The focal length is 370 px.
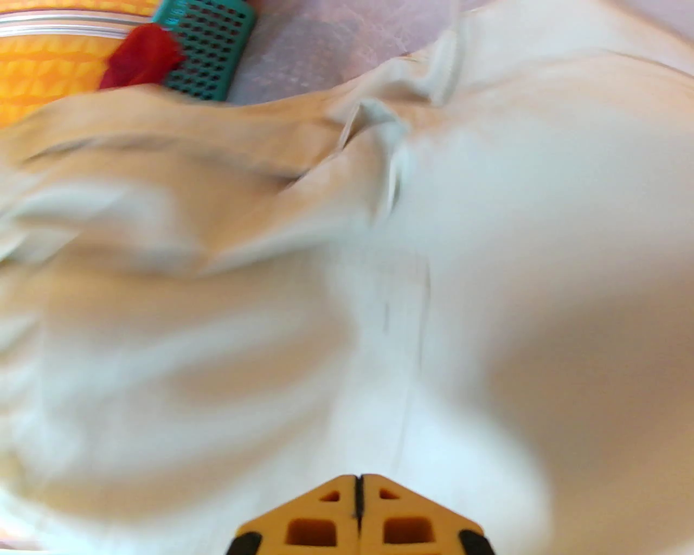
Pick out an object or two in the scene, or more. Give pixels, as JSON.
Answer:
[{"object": "blurred cream cloth", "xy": [348, 281]}]

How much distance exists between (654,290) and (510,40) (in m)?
0.108

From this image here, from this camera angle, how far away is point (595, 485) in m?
0.082

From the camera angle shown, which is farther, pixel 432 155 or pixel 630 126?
pixel 432 155

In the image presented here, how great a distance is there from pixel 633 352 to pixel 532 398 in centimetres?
3.8

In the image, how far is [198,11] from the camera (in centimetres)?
22.1

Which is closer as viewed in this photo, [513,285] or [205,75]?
[513,285]

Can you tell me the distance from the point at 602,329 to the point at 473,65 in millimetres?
113

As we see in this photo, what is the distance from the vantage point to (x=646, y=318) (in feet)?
0.255

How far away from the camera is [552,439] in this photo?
9.7 cm

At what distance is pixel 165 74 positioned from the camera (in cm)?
20.2

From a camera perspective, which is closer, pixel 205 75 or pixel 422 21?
pixel 422 21

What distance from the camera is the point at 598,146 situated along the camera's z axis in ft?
0.287

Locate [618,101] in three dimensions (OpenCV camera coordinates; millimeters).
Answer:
(89, -64, 79)

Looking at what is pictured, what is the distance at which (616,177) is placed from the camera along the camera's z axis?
8.4 centimetres

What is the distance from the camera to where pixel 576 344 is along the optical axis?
9.5cm

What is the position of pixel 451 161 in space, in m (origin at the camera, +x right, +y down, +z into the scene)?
(0.039, -0.050, 0.126)

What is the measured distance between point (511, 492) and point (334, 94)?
8.17 inches
